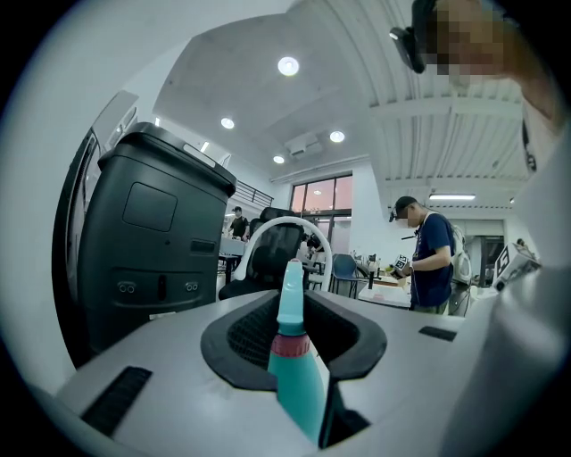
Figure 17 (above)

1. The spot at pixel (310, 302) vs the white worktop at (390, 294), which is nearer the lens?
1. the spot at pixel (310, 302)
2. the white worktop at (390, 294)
1. the spot at pixel (310, 302)
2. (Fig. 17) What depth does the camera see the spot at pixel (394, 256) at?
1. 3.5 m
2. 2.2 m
1. 3.5 m
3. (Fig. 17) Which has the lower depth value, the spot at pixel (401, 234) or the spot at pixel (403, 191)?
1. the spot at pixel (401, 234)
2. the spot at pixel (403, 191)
2. the spot at pixel (403, 191)
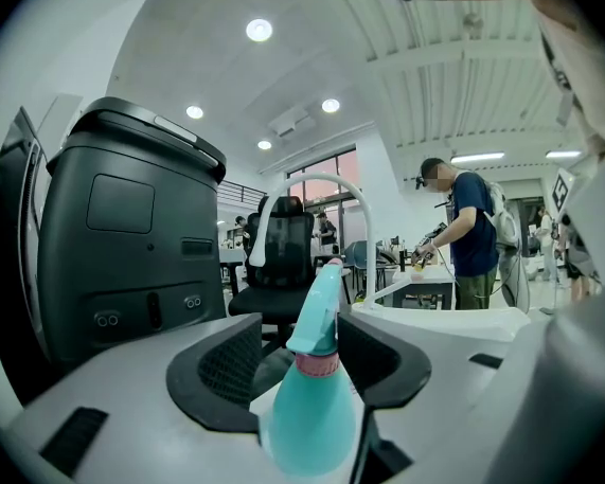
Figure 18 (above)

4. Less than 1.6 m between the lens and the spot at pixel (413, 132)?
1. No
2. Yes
1. No
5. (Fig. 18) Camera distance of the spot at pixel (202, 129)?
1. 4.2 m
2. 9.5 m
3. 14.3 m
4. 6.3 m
1. 4.2 m
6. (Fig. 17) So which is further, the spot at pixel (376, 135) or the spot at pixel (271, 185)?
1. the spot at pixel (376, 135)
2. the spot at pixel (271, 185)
2. the spot at pixel (271, 185)
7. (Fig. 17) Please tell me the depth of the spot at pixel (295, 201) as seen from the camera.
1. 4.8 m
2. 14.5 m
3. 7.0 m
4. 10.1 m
3. 7.0 m
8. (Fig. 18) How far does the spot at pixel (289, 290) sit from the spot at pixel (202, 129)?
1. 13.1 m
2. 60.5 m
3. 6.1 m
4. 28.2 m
3. 6.1 m
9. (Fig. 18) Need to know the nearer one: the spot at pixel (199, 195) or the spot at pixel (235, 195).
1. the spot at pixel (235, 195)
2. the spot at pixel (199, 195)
2. the spot at pixel (199, 195)
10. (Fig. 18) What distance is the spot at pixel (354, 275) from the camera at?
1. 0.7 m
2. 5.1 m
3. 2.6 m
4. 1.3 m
3. 2.6 m
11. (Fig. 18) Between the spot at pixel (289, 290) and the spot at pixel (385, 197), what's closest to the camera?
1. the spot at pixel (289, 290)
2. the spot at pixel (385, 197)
1. the spot at pixel (289, 290)
